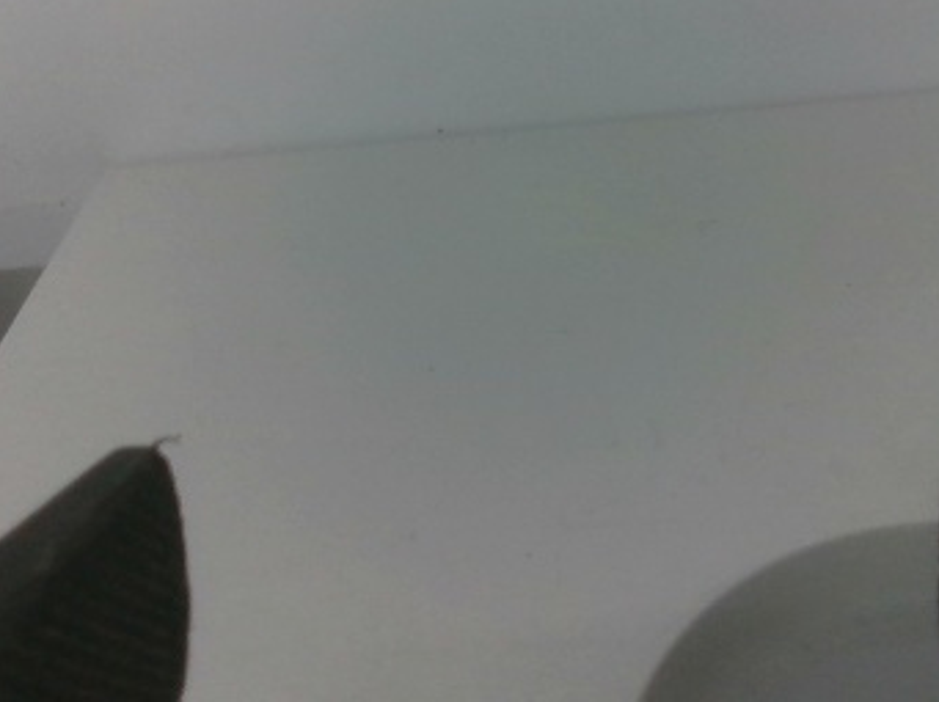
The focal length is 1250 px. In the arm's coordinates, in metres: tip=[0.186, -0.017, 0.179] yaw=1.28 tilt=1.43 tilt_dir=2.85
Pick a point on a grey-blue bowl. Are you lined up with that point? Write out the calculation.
Grey-blue bowl: at (813, 634)
Going straight down, the gripper lands: below the image
Offset right in the image ≈ 0.067 m
Offset up in the image ≈ 0.149 m
Image right, in the arm's axes = (cos(yaw), sin(yaw)) = (cos(1.28), sin(1.28)) = (0.287, 0.958)
Image up, in the arm's axes = (-sin(yaw), cos(yaw)) = (-0.958, 0.287)
Move = offset right × image right + offset up × image up = 0.067 × (0.287, 0.958) + 0.149 × (-0.958, 0.287) = (-0.124, 0.107) m
New position = tip + move = (0.186, -0.017) + (-0.124, 0.107) = (0.062, 0.090) m
Distance to move = √((-0.124)² + 0.107²) = 0.164 m
Lined up (within 0.02 m)? 0.164 ≥ 0.02, so no
